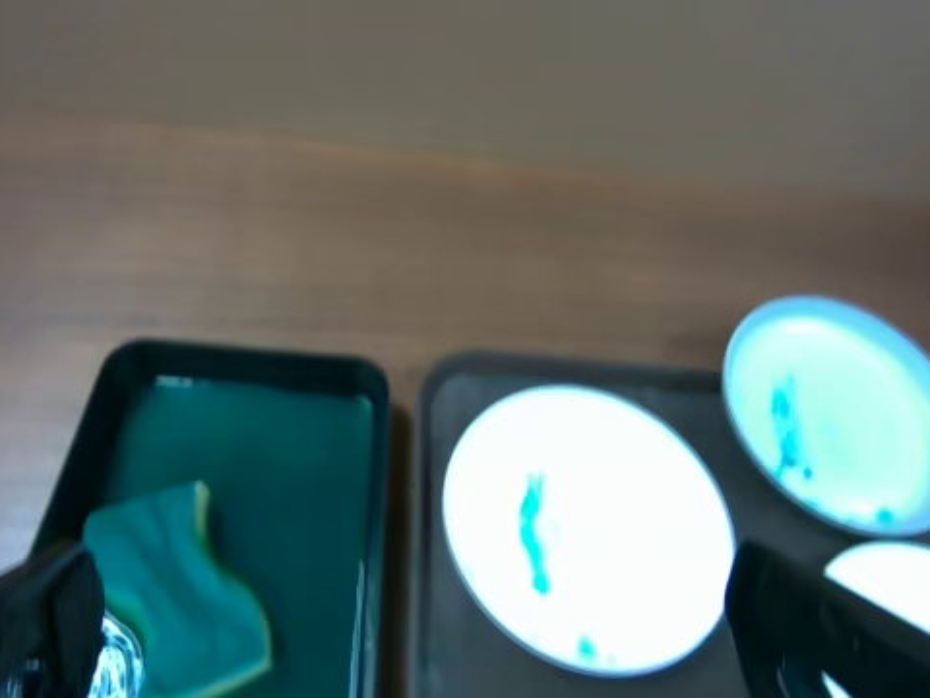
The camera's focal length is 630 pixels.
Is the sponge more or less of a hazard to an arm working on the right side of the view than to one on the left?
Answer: less
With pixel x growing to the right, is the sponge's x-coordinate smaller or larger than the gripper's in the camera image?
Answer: smaller
